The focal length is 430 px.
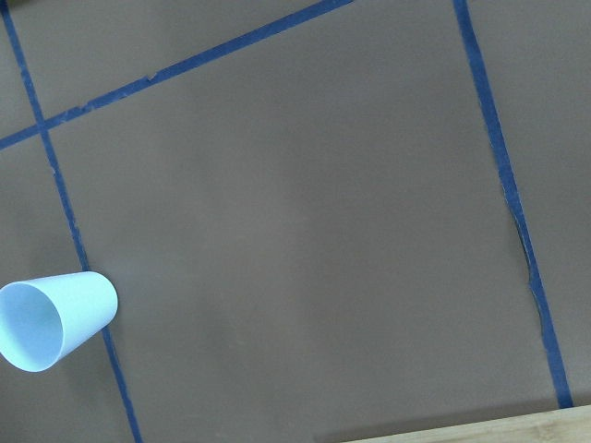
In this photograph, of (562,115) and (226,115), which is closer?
(562,115)

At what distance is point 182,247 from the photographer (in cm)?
39.9

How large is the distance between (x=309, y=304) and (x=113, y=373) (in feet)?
0.735

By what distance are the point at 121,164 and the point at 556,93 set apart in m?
0.369

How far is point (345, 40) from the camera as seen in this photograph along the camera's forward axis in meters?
0.341

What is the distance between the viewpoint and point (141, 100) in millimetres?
392

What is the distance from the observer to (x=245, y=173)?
1.230 ft

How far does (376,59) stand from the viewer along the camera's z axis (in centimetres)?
33.7

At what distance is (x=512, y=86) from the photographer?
1.034ft

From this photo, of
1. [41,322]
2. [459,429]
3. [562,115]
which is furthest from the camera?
[41,322]

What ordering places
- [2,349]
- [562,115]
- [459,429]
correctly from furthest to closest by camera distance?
[2,349] → [459,429] → [562,115]

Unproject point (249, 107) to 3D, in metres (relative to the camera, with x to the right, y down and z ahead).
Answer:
(-0.040, -0.097, 0.367)

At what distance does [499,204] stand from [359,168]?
0.361ft

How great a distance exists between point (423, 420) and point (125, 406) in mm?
293

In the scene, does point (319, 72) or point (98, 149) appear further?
point (98, 149)

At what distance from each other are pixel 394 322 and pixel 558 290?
125 millimetres

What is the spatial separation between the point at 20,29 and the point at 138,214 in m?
0.218

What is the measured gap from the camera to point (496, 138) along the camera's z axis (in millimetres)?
322

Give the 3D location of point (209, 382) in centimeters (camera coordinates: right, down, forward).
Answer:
(-8.4, 15.5, 40.8)

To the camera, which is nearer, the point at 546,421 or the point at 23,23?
the point at 546,421

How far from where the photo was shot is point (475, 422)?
34.9 cm

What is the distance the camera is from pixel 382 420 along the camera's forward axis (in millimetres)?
369

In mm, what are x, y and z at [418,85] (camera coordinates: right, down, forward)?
(95, -105, 331)
